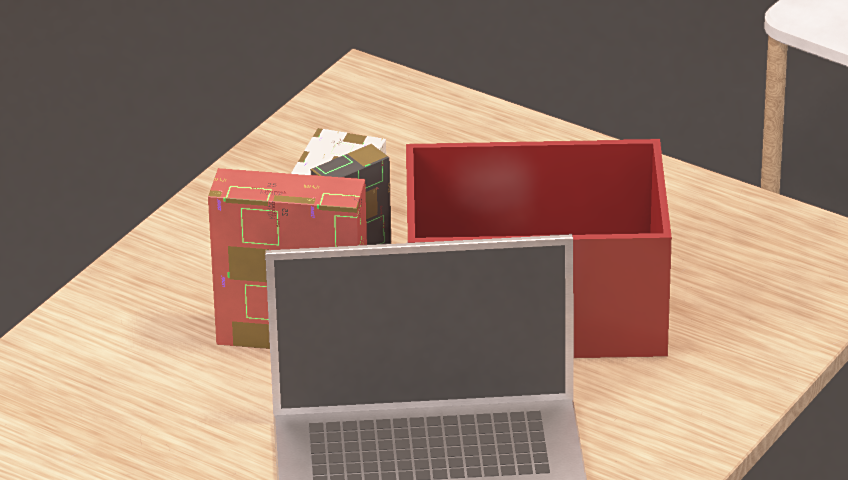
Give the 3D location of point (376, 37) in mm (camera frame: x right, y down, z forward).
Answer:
(-79, -337, 5997)

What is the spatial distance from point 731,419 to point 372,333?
42.1 centimetres

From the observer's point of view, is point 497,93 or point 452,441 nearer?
point 452,441

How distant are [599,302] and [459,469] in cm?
28.0

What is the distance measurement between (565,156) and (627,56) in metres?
1.707

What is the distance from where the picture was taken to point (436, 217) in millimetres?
4303

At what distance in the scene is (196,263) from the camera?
14.276 feet

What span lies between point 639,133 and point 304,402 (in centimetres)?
177.4

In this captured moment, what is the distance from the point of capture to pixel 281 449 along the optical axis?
4.040 m

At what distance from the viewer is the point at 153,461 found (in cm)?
404.4

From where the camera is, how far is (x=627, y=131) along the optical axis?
576.0 cm

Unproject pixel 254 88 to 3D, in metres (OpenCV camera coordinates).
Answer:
(-0.277, -0.247, 5.876)

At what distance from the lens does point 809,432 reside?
16.828 ft

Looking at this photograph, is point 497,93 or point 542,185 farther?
point 497,93

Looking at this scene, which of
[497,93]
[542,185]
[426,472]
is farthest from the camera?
[497,93]

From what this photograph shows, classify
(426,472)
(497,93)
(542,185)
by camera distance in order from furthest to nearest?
(497,93) > (542,185) > (426,472)

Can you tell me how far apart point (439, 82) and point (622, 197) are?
18.26 inches

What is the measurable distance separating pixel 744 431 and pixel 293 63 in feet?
6.608

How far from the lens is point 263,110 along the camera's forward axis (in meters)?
5.823

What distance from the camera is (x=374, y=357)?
4.063 m

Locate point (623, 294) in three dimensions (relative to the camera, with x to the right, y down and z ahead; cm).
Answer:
(22.9, 6.3, 413.5)

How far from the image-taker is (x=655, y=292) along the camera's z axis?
4134mm
